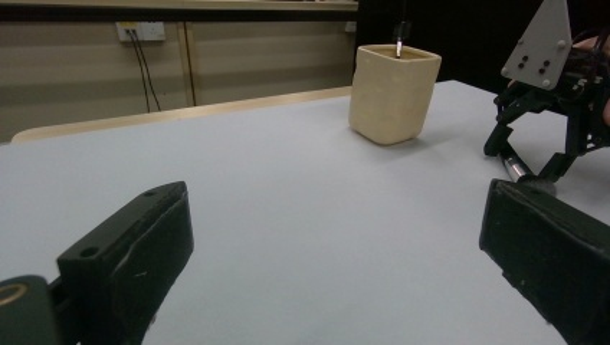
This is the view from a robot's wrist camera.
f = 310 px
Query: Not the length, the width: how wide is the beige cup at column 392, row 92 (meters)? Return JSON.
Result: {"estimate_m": 0.098}
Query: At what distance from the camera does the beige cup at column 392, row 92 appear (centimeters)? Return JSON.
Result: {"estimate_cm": 35.8}
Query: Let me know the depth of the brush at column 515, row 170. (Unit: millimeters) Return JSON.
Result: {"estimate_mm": 344}
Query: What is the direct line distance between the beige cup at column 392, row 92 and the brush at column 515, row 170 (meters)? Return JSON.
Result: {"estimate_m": 0.162}
